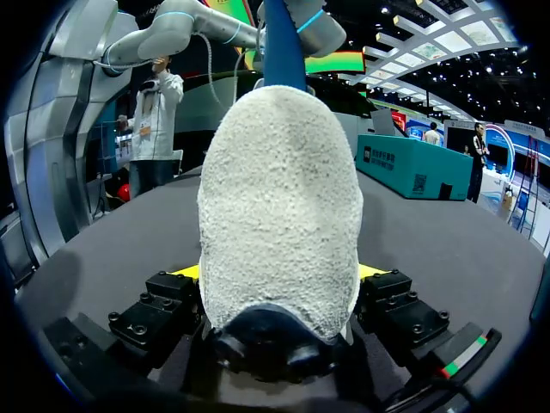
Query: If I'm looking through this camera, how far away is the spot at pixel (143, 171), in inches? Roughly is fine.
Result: 41 in from the camera.
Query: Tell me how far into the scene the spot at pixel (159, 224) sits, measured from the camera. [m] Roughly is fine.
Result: Looks like 0.22 m.
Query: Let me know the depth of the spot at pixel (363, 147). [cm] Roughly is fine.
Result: Around 60 cm.
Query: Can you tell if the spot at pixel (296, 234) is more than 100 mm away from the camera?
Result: no
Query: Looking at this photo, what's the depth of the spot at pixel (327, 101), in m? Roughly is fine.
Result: The depth is 2.27 m.
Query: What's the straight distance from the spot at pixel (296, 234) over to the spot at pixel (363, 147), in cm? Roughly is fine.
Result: Best guess: 65 cm.
